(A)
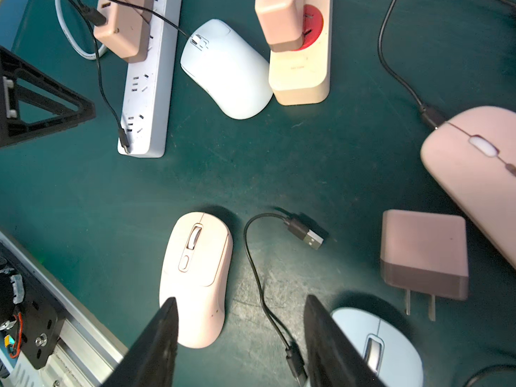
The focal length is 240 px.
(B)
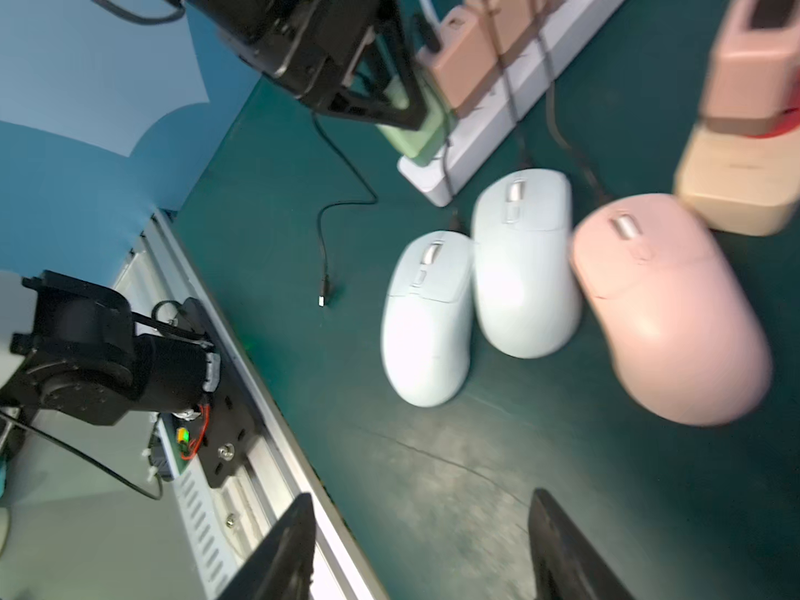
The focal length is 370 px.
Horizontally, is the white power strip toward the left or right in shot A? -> left
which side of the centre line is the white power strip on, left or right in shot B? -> right
